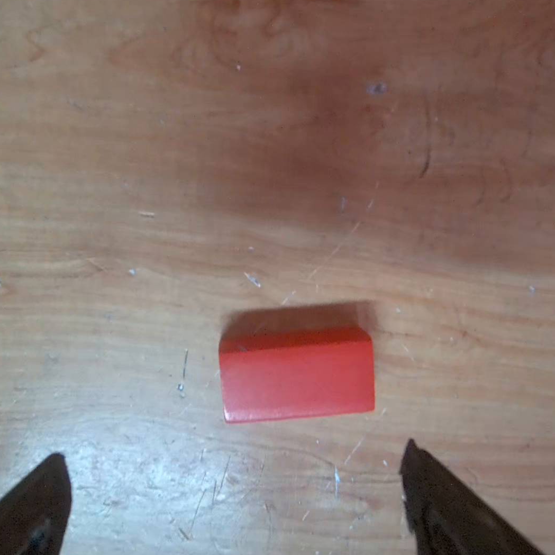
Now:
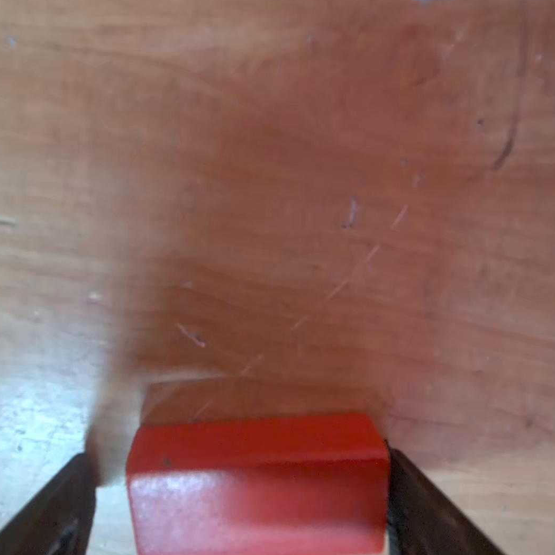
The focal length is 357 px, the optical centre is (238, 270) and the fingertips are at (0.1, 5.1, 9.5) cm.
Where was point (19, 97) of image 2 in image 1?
[162, 148]
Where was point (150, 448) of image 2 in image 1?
[229, 348]
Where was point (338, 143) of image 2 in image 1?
[332, 166]
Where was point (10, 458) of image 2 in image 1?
[139, 364]
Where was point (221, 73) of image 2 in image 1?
[269, 132]
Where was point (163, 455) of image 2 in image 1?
[238, 347]
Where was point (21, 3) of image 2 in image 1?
[168, 103]
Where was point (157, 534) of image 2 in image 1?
[237, 396]
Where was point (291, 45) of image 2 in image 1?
[304, 117]
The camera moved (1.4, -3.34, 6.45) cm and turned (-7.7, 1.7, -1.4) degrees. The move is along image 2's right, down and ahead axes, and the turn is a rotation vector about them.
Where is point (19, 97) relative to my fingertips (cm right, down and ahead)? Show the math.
Match in image 1: (162, 148)
Lens distortion: small
With the camera's turn undone = (162, 148) rotated by (7.7, -1.7, 1.4) degrees = (150, 88)
Parallax in x = 150 - 19 = 131 px
Pixels from centre = 150 - 238 = -88 px
Depth = (focal length * move right - pixels from centre * move ahead) / parallax = (357 * 1.4 - (-88) * 6.45) / 131 = (499.8 - (-567.6)) / 131 = 1067.4 / 131 = 8.1 cm
Right of the camera ≈ -5.0 cm
Down from the camera ≈ -3.7 cm
From the fingertips = (right, down, depth) - fingertips = (-5.0, -3.7, 8.1) - (0.1, 5.1, 9.5) = (-5.1, -8.8, -1.4) cm
Is that point where the fingertips would close? no
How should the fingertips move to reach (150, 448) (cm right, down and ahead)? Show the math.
Match in image 1: (229, 348)
Lens distortion: small
With the camera's turn undone = (229, 348) rotated by (7.7, -1.7, 1.4) degrees = (217, 299)
Parallax in y = 299 - 448 = -149 px
Pixels from centre = 299 - 270 = 29 px
Depth = (focal length * move down - pixels from centre * move ahead) / parallax = (357 * (-3.34) - 29 * 6.45) / (-149) = (-1192.38 - 187.05) / (-149) = -1379.43 / (-149) = 9.3 cm
Right of the camera ≈ -2.3 cm
Down from the camera ≈ 4.3 cm
From the fingertips = (right, down, depth) - fingertips = (-2.3, 4.3, 9.3) - (0.1, 5.1, 9.5) = (-2.4, -0.8, -0.2) cm
Is that point where the fingertips would close? maybe
